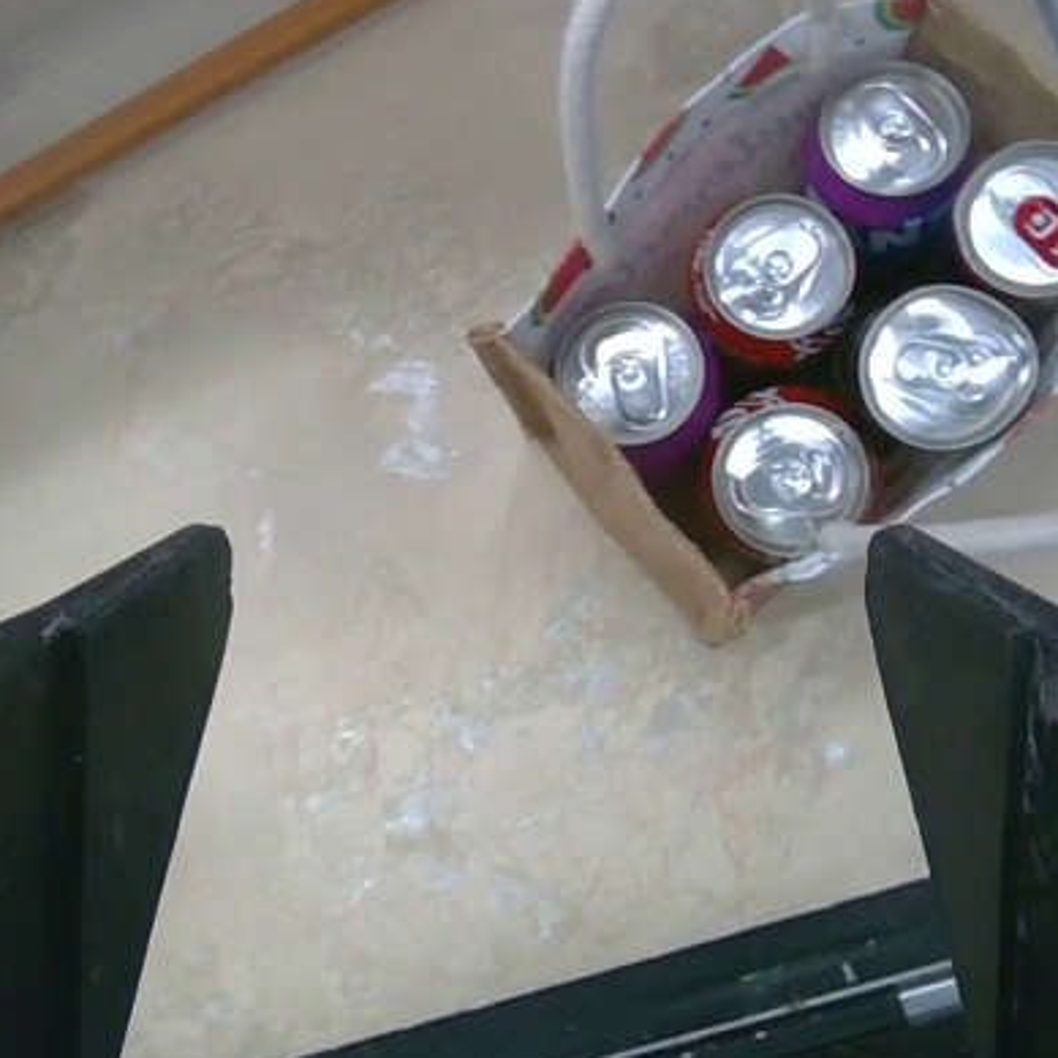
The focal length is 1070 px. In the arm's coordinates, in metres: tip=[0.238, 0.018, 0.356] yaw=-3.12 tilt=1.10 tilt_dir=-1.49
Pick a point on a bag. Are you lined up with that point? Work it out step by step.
Bag: pixel (730, 148)
Where the gripper would land if lowered straight down: (652, 620)
Error right in the picture ≈ 0.039 m
Error up in the picture ≈ 0.172 m
Picture right, in the arm's axes = (cos(yaw), sin(yaw)) = (cos(-3.12), sin(-3.12)) = (-1.000, -0.022)
Picture up, in the arm's axes = (-sin(yaw), cos(yaw)) = (0.022, -1.000)
Move = error right × picture right + error up × picture up = 0.039 × (-1.000, -0.022) + 0.172 × (0.022, -1.000) = (-0.035, -0.173) m
Target = tip + move = (0.238, 0.018) + (-0.035, -0.173) = (0.203, -0.155) m
Distance to move = √((-0.035)² + (-0.173)²) = 0.177 m
Lined up (within 0.02 m)? 0.177 ≥ 0.02, so no
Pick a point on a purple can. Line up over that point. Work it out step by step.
Purple can: pixel (637, 368)
Where the gripper would land if lowered straight down: (652, 620)
Error right in the picture ≈ 0.002 m
Error up in the picture ≈ 0.088 m
Picture right, in the arm's axes = (cos(yaw), sin(yaw)) = (cos(-3.12), sin(-3.12)) = (-1.000, -0.022)
Picture up, in the arm's axes = (-sin(yaw), cos(yaw)) = (0.022, -1.000)
Move = error right × picture right + error up × picture up = 0.002 × (-1.000, -0.022) + 0.088 × (0.022, -1.000) = (0.000, -0.088) m
Target = tip + move = (0.238, 0.018) + (0.000, -0.088) = (0.238, -0.070) m
Distance to move = √(0.000² + (-0.088)²) = 0.088 m
Lined up already (within 0.02 m)? 0.088 ≥ 0.02, so no
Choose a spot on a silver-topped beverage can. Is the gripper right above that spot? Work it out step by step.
Silver-topped beverage can: pixel (947, 354)
Where the gripper would land if lowered straight down: (652, 620)
Error right in the picture ≈ 0.104 m
Error up in the picture ≈ 0.079 m
Picture right, in the arm's axes = (cos(yaw), sin(yaw)) = (cos(-3.12), sin(-3.12)) = (-1.000, -0.022)
Picture up, in the arm's axes = (-sin(yaw), cos(yaw)) = (0.022, -1.000)
Move = error right × picture right + error up × picture up = 0.104 × (-1.000, -0.022) + 0.079 × (0.022, -1.000) = (-0.102, -0.081) m
Target = tip + move = (0.238, 0.018) + (-0.102, -0.081) = (0.136, -0.063) m
Distance to move = √((-0.102)² + (-0.081)²) = 0.130 m
Lined up (within 0.02 m)? 0.130 ≥ 0.02, so no
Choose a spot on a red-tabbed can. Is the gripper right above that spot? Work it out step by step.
Red-tabbed can: pixel (771, 270)
Where the gripper would land if lowered straight down: (652, 620)
Error right in the picture ≈ 0.052 m
Error up in the picture ≈ 0.122 m
Picture right, in the arm's axes = (cos(yaw), sin(yaw)) = (cos(-3.12), sin(-3.12)) = (-1.000, -0.022)
Picture up, in the arm's axes = (-sin(yaw), cos(yaw)) = (0.022, -1.000)
Move = error right × picture right + error up × picture up = 0.052 × (-1.000, -0.022) + 0.122 × (0.022, -1.000) = (-0.049, -0.123) m
Target = tip + move = (0.238, 0.018) + (-0.049, -0.123) = (0.189, -0.105) m
Distance to move = √((-0.049)² + (-0.123)²) = 0.132 m
Lined up (within 0.02 m)? 0.132 ≥ 0.02, so no
